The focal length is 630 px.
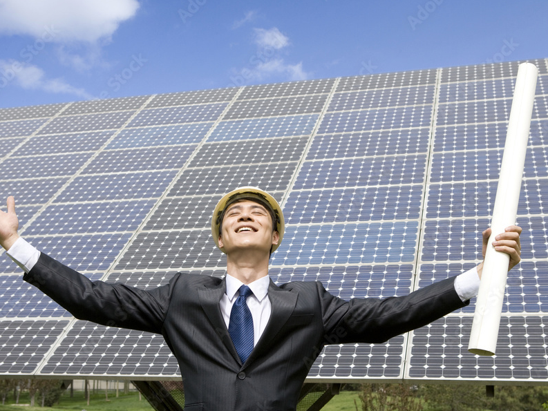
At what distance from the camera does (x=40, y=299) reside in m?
10.5

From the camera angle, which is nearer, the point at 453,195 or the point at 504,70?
the point at 453,195

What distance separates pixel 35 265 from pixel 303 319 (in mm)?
1402

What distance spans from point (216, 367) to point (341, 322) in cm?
76

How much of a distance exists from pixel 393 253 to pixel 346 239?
927 mm

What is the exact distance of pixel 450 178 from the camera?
11587mm

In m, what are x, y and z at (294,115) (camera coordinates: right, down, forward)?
(0.51, -2.28, 16.14)

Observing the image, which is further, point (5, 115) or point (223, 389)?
point (5, 115)

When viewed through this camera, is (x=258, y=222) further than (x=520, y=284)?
No

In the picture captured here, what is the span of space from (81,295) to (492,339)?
2.05m

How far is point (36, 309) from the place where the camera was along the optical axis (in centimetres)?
1022

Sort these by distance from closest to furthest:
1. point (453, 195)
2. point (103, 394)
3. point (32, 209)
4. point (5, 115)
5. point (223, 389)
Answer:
point (223, 389) → point (453, 195) → point (32, 209) → point (5, 115) → point (103, 394)

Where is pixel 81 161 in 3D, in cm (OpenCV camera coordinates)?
(-462, -104, 1533)

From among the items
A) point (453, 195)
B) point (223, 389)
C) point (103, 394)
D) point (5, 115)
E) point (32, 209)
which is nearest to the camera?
point (223, 389)

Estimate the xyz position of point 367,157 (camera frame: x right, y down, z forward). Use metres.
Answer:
(1.93, -0.98, 12.96)

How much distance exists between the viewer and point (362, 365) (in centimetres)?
789

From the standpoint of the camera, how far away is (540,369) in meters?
7.30

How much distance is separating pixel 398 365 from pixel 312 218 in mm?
3978

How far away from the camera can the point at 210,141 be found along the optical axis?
1537cm

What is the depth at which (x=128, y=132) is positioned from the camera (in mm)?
16860

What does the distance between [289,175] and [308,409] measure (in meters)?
5.11

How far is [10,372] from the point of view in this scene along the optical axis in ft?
28.7

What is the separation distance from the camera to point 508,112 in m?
13.7
